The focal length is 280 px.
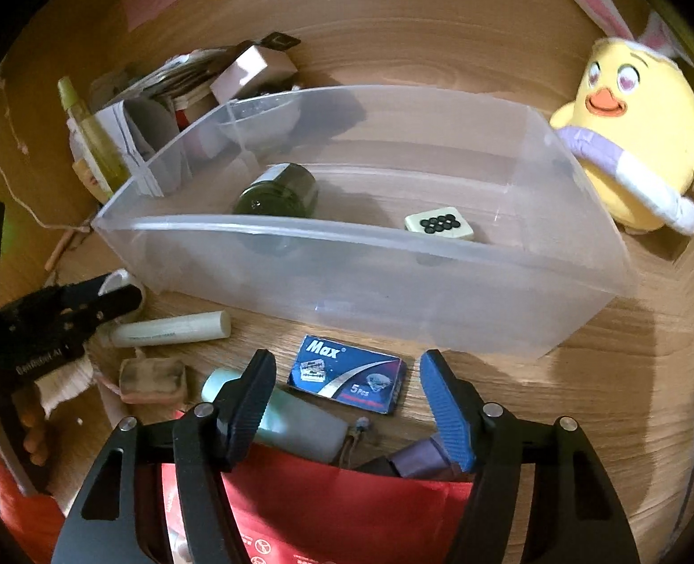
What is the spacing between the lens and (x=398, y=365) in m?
0.119

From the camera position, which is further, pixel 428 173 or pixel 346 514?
pixel 428 173

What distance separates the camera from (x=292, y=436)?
0.098 m

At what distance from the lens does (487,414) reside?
0.066m

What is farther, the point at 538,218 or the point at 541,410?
the point at 538,218

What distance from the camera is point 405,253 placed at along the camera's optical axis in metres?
0.073

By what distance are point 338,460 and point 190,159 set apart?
8.77 inches

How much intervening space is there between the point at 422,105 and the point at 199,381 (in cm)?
23.2

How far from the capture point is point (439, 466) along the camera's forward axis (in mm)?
81

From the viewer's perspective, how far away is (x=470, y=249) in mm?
66

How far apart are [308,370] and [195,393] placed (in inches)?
2.73

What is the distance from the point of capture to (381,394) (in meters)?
0.112

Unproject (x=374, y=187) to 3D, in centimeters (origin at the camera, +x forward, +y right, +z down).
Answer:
(20.8, 2.1, -7.4)

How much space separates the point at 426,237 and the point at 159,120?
1.005 ft

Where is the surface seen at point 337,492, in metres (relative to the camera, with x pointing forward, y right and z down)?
(0.068, -0.003, 0.065)

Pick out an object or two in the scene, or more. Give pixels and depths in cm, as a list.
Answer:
- bin (351,285): 9.9 cm

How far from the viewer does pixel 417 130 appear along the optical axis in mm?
184

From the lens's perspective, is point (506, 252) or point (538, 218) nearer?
point (506, 252)
